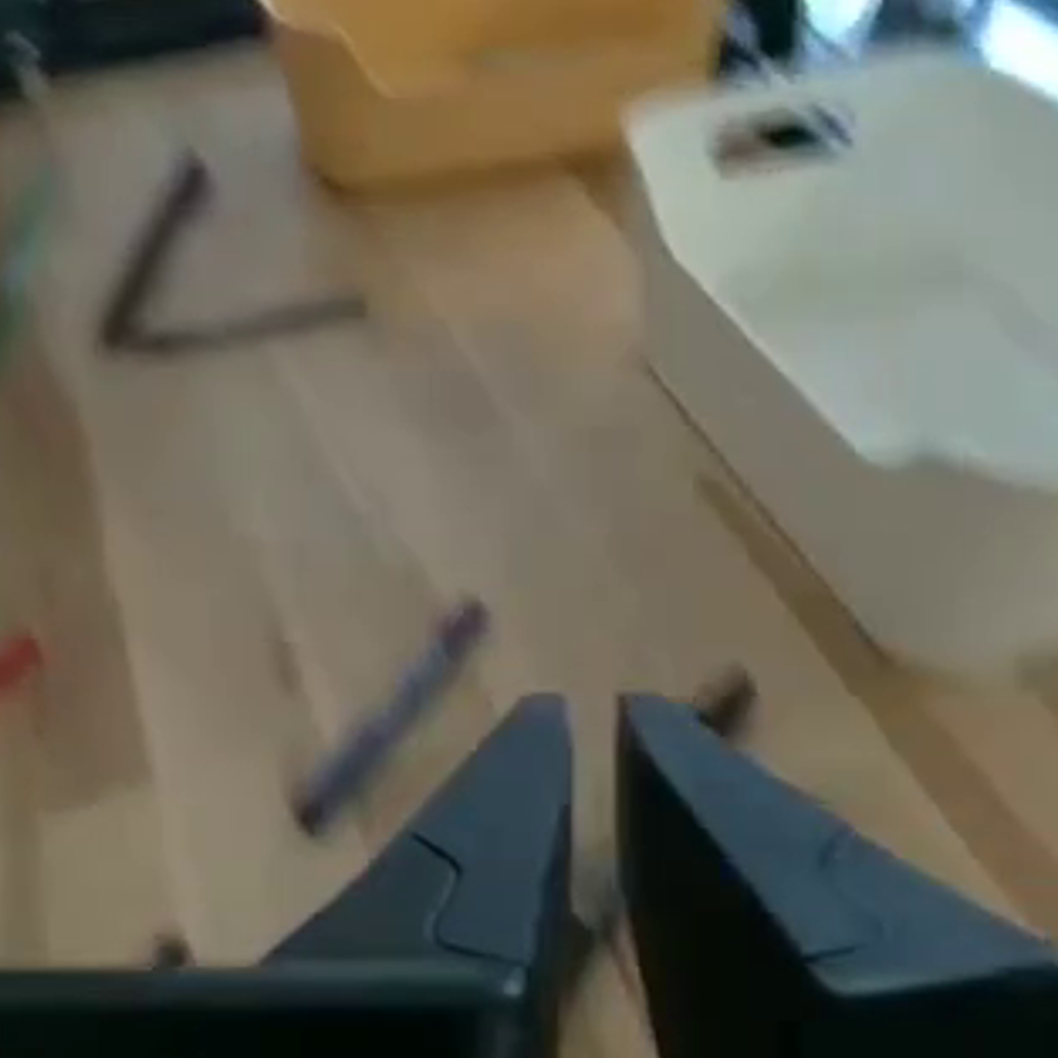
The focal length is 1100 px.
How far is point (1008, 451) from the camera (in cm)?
34.6
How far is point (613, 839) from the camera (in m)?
0.263
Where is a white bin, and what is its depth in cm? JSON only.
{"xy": [1029, 366], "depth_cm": 37.3}
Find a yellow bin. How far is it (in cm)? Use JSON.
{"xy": [549, 5], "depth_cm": 55.4}
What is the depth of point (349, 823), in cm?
26.8
